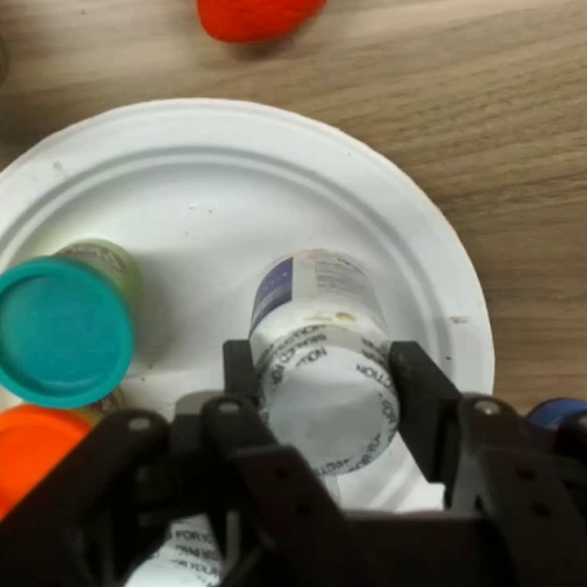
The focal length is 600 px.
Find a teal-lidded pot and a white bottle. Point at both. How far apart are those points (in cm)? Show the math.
Teal-lidded pot: at (55, 330), depth ≈ 19.1 cm
White bottle: at (326, 359), depth ≈ 15.3 cm
Gap across the image ≈ 8.0 cm
Depth gap = 19.1 - 15.3 = 3.8 cm
Total distance = sqrt(gap across the image^2 + depth gap^2) = sqrt(8.0^2 + 3.8^2) = 8.9 cm
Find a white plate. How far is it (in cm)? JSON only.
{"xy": [196, 205], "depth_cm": 22.4}
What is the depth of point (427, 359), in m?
0.152
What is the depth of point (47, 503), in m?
0.095
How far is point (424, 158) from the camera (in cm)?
21.6
